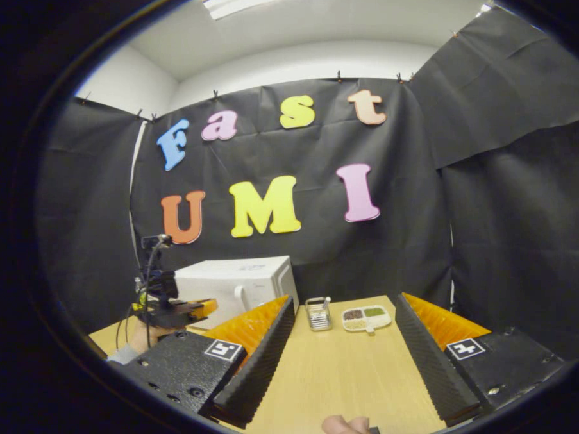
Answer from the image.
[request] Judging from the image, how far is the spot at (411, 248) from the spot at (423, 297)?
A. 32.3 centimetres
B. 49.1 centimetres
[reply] A.
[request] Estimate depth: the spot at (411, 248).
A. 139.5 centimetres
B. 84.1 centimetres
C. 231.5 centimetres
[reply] B.
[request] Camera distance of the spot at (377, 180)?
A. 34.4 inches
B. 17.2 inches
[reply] A.
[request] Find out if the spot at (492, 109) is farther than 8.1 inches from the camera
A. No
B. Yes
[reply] B.
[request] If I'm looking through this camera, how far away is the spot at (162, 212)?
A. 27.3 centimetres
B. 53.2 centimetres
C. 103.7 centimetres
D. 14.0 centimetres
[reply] C.
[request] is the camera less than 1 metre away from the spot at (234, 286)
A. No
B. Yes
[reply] B.
